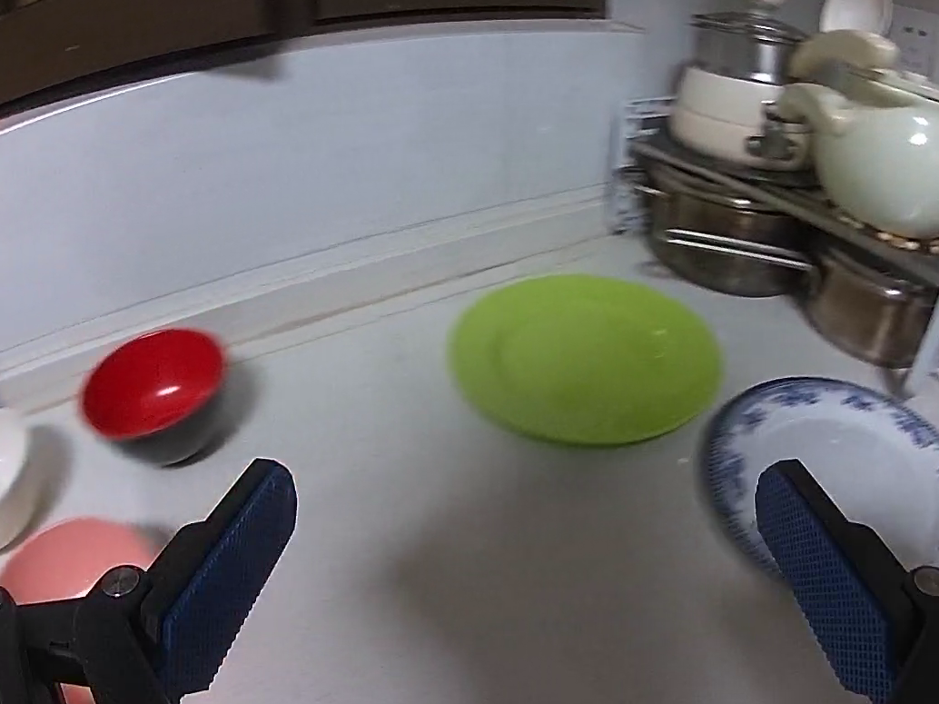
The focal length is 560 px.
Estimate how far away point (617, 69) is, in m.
0.57
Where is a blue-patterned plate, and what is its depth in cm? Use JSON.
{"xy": [842, 470], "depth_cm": 33.8}
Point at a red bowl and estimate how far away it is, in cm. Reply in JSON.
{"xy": [156, 392], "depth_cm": 35.4}
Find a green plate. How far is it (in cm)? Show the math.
Location: (583, 361)
Edge pixels: (447, 360), (723, 360)
Apparent size = 723 - 447 = 276 px
Physical size: about 21.6 cm
Depth = focal length * physical size / apparent size = 560 * 21.6 / 276 = 43.8 cm
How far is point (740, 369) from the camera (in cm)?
44.0
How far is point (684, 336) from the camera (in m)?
0.46
